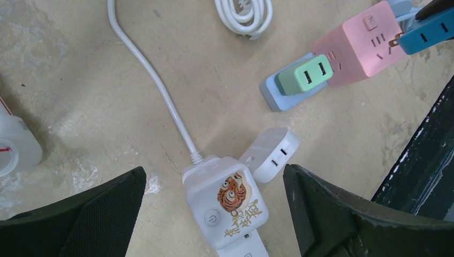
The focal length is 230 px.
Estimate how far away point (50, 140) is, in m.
0.24
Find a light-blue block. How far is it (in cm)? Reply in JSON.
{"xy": [281, 103], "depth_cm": 26.3}
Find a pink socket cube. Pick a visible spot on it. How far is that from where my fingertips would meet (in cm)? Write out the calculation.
Where the fingertips would meet: pixel (218, 168), depth: about 14.8 cm
Pink socket cube: pixel (355, 47), depth: about 21.7 cm
Forward = object depth - fingertip depth = 21.7 - 14.8 = 6.9 cm
Right of the fingertips: about 12.7 cm
Down from the fingertips: about -10.3 cm
Straight-line distance = sqrt(forward^2 + right^2 + down^2) = sqrt(6.9^2 + 12.7^2 + (-10.3)^2) = 17.7 cm
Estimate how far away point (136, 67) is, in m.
0.26
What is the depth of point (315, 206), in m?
0.10
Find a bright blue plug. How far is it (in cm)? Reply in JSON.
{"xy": [431, 30], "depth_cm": 16.1}
